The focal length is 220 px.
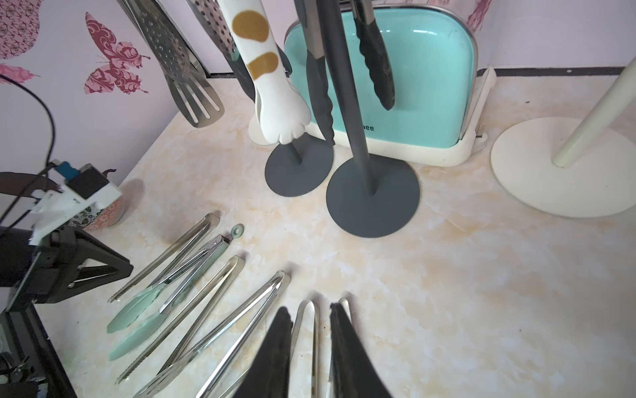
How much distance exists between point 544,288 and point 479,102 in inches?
8.77

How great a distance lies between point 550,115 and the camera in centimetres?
31.0

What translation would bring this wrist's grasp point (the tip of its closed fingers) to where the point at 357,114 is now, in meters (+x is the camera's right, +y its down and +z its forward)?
(0.047, -0.122, 0.128)

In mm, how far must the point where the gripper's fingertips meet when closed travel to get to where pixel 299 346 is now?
228

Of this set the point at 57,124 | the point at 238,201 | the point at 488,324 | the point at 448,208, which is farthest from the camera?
the point at 57,124

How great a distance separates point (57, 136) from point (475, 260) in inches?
34.59

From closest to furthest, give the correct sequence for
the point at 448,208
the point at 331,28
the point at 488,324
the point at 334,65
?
the point at 331,28 → the point at 334,65 → the point at 488,324 → the point at 448,208

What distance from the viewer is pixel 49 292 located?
25.5cm

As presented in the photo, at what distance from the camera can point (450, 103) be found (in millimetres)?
241

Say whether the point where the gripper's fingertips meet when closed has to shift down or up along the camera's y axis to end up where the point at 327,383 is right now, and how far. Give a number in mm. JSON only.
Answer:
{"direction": "down", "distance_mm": 152}

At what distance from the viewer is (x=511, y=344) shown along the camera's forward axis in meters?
0.219

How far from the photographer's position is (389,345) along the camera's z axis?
0.251m

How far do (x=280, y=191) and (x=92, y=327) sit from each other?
41.5cm

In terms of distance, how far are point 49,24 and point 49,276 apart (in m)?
0.574

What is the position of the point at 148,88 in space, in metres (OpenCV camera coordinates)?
(-0.489, -0.289, 0.676)

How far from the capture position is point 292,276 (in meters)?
0.327

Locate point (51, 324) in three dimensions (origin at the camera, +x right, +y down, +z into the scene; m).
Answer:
(-0.520, 0.250, 0.449)

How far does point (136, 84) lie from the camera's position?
0.651m

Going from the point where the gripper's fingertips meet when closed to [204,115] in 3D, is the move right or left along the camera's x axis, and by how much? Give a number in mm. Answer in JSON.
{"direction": "left", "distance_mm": 125}

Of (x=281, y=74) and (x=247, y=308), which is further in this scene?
(x=247, y=308)

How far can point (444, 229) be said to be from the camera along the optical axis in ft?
0.947

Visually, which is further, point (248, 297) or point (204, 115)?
point (248, 297)

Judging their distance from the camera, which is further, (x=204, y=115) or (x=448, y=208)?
(x=448, y=208)

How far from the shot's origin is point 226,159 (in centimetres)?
51.0

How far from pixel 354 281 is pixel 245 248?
0.617 ft

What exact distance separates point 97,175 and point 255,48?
0.270 metres

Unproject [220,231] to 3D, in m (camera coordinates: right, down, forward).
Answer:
(-0.166, 0.068, 0.415)
